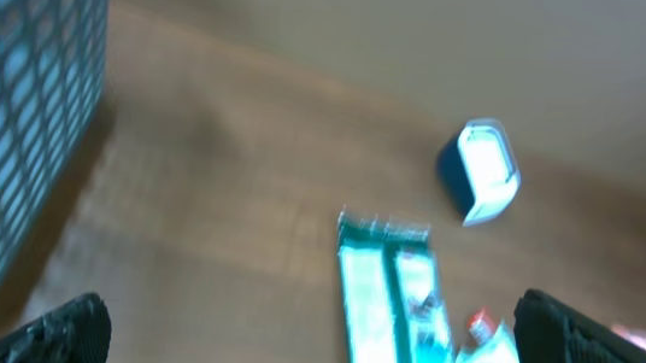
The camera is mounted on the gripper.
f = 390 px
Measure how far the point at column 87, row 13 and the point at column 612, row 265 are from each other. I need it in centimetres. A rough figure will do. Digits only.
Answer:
81
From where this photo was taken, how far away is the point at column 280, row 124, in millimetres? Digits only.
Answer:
573
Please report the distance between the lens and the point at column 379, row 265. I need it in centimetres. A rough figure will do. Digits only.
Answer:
47
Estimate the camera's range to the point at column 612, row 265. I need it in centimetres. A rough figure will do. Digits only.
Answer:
66
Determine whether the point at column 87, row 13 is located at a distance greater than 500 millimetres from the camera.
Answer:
nope
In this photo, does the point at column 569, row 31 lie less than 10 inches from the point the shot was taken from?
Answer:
nope
